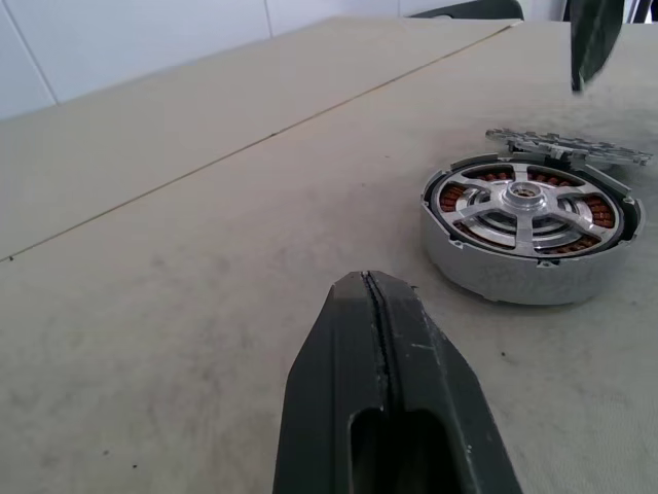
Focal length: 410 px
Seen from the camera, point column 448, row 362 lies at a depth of 6.5 cm.
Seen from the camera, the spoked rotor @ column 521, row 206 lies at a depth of 17.9 cm.
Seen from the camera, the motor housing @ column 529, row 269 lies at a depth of 15.6 cm.
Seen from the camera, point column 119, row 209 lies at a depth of 28.3 cm.
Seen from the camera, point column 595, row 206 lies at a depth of 18.2 cm.
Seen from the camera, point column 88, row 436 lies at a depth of 14.6 cm.
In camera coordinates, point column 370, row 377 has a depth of 6.1 cm.
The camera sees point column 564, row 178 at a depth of 20.3 cm.
